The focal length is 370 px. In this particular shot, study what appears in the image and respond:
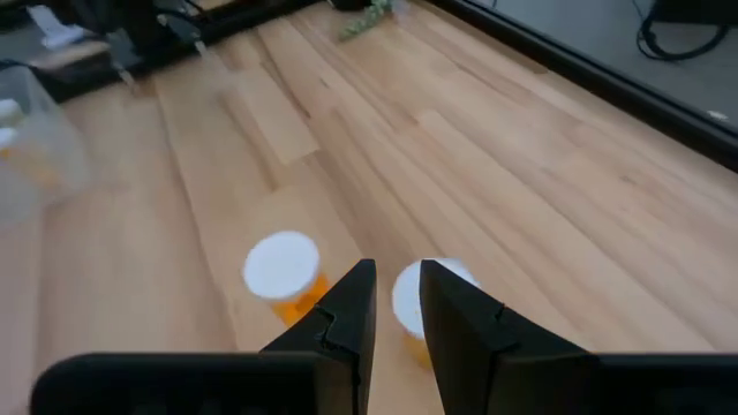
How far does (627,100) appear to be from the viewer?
0.352 m

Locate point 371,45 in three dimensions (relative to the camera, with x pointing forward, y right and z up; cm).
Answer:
(49.4, 1.0, 21.8)

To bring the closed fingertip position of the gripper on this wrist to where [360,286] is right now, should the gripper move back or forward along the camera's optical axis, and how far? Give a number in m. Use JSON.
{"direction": "back", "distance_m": 0.023}

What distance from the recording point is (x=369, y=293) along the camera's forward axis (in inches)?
3.28

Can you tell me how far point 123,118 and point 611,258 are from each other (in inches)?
21.20

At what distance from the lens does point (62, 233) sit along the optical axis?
35.5 cm

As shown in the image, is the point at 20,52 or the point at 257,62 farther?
the point at 20,52

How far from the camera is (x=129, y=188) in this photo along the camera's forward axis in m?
0.382

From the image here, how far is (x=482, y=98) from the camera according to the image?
1.299 feet

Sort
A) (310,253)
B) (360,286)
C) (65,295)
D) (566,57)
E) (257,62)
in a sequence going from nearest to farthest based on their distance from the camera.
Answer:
(360,286) → (310,253) → (65,295) → (566,57) → (257,62)

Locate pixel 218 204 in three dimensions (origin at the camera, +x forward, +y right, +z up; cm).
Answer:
(35.0, -13.6, 0.5)

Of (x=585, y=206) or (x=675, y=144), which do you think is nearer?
(x=585, y=206)

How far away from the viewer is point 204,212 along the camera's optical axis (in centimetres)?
34.6

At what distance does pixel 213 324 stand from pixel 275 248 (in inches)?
3.69

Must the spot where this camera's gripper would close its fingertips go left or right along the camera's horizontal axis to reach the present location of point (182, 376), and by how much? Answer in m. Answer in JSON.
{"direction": "left", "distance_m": 0.028}

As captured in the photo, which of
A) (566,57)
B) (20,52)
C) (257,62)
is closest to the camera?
(566,57)

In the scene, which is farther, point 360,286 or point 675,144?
point 675,144

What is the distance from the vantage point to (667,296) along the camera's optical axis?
24.3 centimetres

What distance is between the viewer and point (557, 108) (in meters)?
0.372

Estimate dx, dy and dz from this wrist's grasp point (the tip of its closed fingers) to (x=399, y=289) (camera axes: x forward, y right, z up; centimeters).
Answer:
(8.7, 0.8, -2.3)

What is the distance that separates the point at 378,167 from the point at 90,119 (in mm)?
389

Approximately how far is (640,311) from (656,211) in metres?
0.092

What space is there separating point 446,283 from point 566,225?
0.241 m

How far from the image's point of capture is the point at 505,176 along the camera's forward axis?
1.066 feet

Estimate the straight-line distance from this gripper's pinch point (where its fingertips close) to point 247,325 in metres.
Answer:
0.194

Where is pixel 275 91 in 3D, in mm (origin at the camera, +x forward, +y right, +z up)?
(456, -109, 145)

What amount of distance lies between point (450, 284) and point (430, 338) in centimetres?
2.0
